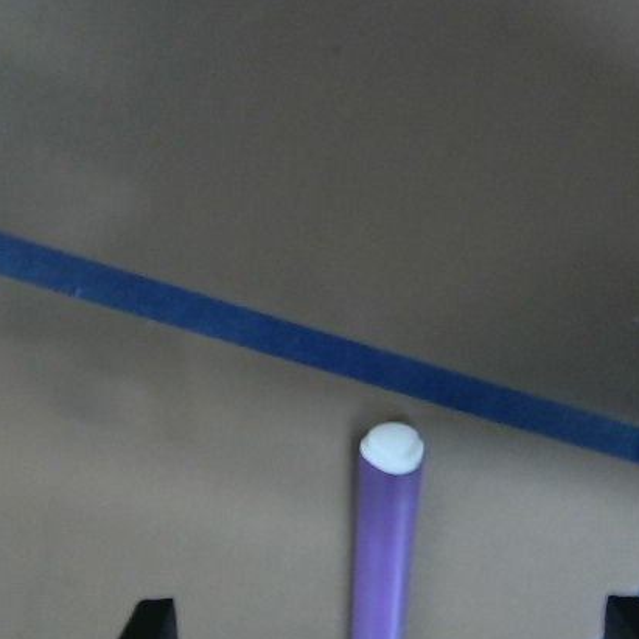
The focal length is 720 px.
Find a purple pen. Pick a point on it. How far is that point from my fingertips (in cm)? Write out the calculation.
Where the fingertips would meet: pixel (393, 608), depth ~ 16.0 cm
Purple pen: pixel (391, 462), depth ~ 17.3 cm
Forward = object depth - fingertip depth = 17.3 - 16.0 = 1.3 cm
Right of the fingertips ~ 0.0 cm
Down from the fingertips ~ -3.0 cm
Distance = sqrt(forward**2 + right**2 + down**2) = sqrt(1.3**2 + 0.0**2 + (-3.0)**2) = 3.3 cm
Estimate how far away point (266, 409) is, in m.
0.175
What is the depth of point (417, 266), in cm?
15.7
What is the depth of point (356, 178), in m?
0.146
